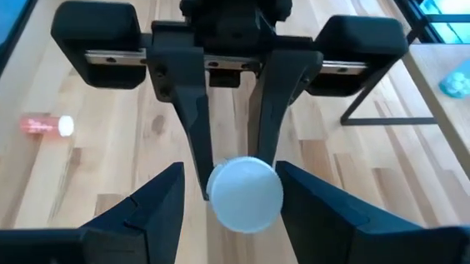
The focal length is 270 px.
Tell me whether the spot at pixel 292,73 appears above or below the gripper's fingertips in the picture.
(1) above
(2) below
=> (1)
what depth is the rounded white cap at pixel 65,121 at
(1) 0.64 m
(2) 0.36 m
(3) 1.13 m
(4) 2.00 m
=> (2)
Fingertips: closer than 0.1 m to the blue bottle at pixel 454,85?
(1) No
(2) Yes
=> (1)
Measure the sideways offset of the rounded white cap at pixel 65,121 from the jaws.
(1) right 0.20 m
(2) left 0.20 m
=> (2)
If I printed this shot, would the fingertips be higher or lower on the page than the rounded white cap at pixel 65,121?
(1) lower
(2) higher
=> (1)
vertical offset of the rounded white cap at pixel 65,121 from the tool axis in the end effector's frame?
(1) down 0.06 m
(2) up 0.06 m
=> (1)
